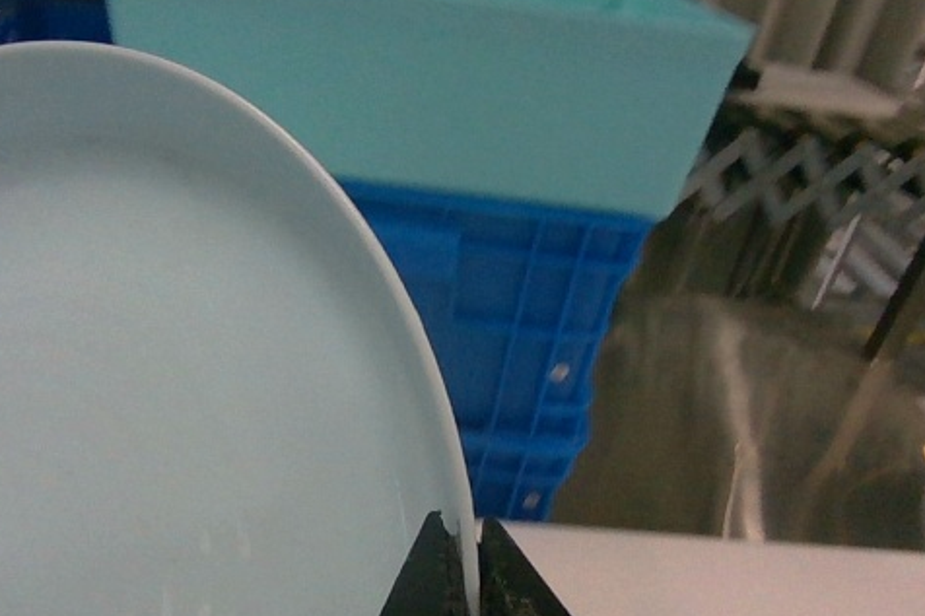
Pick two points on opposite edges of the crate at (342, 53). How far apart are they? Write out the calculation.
True span ≈ 30.3 cm
Edges: (114, 24), (717, 102)
Span in pixels = √((717 - 114)² + (102 - 24)²) = 608 px
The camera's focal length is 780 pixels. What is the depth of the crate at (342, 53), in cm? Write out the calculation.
Depth = focal length × true span / span in pixels = 780 × 30.3 / 608 = 38.9 cm
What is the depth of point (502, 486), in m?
0.536
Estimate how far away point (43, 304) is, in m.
0.139
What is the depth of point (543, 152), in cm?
40.8
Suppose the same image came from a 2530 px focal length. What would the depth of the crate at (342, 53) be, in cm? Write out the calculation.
Depth = focal length × true span / span in pixels = 2530 × 30.3 / 608 = 126.1 cm
